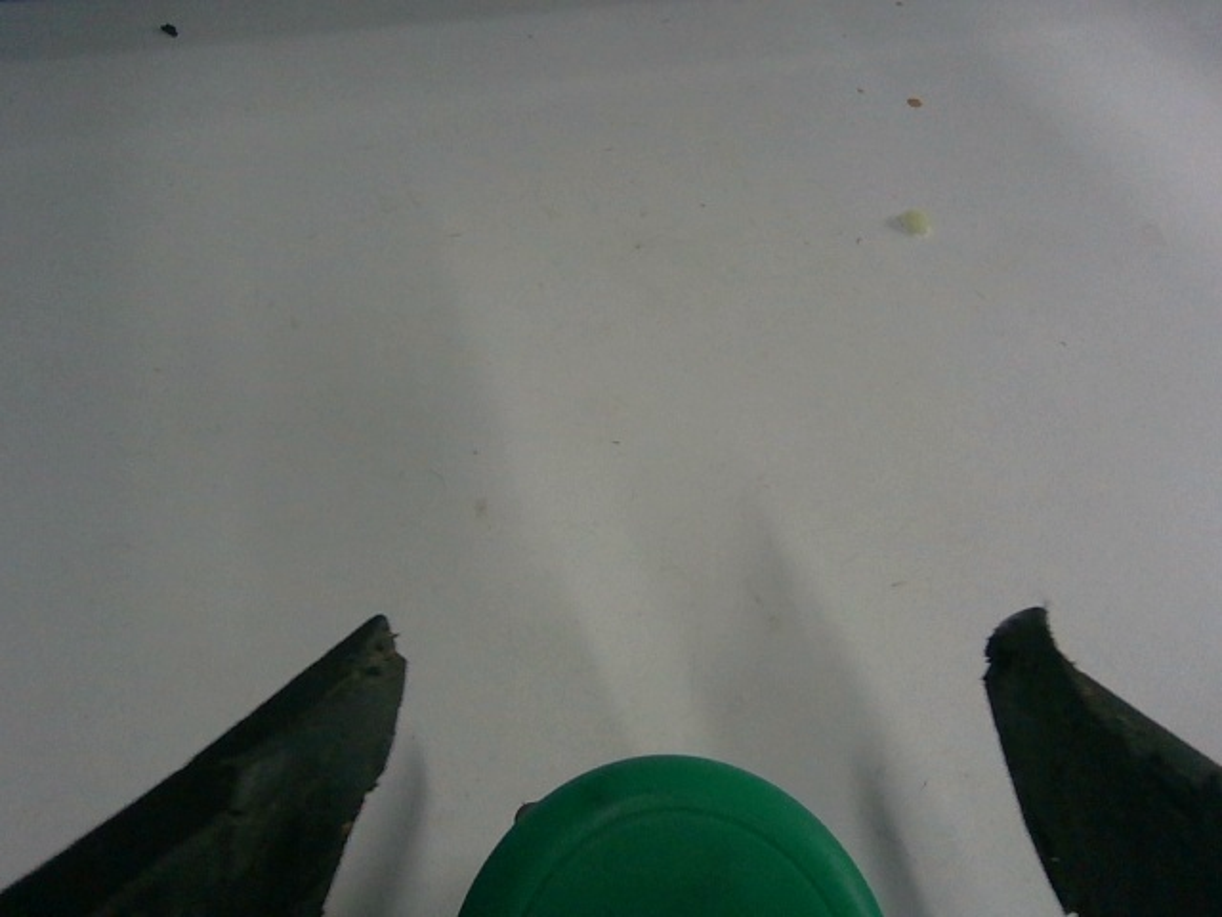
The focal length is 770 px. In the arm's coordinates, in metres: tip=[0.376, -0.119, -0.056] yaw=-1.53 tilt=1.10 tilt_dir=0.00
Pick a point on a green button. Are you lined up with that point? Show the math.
Green button: at (669, 839)
Where the gripper would land if lowered vertically: (651, 732)
Offset right in the image ≈ -0.005 m (as if seen from straight overhead; perspective puts the point's pixel right of the landing spot)
Offset up in the image ≈ -0.026 m
Image right, in the arm's axes = (cos(yaw), sin(yaw)) = (cos(-1.53), sin(-1.53)) = (0.041, -0.999)
Image up, in the arm's axes = (-sin(yaw), cos(yaw)) = (0.999, 0.041)
Move = offset right × image right + offset up × image up = -0.005 × (0.041, -0.999) + (-0.026) × (0.999, 0.041) = (-0.026, 0.004) m
Goal = tip + move = (0.376, -0.119) + (-0.026, 0.004) = (0.350, -0.115) m
Distance to move = √((-0.026)² + 0.004²) = 0.026 m
Lined up (within 0.02 m)? 0.026 ≥ 0.02, so no
